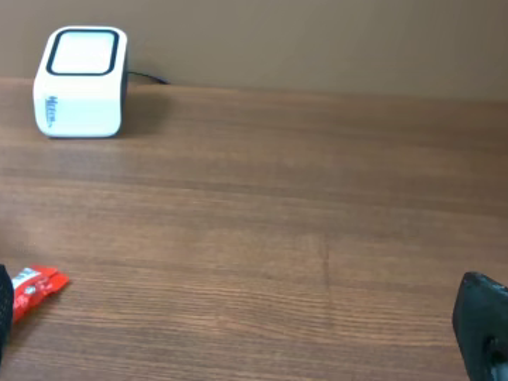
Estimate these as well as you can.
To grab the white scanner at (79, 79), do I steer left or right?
Left

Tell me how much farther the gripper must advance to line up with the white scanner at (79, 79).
~38.1 centimetres

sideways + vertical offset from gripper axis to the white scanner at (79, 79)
Left 16.3 centimetres, down 8.3 centimetres

